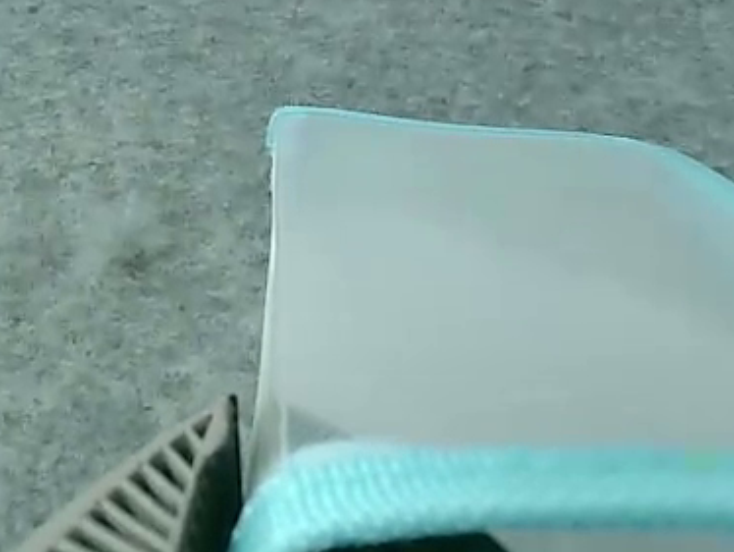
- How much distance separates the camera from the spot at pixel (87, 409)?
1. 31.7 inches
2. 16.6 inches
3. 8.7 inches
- 3.
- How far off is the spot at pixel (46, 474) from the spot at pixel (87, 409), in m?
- 0.018 meters
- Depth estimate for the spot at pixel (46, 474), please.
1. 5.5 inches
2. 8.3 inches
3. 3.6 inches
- 2.
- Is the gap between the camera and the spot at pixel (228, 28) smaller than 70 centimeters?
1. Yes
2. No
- 1.
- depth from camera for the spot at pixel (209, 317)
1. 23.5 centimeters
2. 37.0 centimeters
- 1.
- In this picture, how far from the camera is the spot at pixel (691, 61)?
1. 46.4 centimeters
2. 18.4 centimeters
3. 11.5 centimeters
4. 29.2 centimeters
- 4.
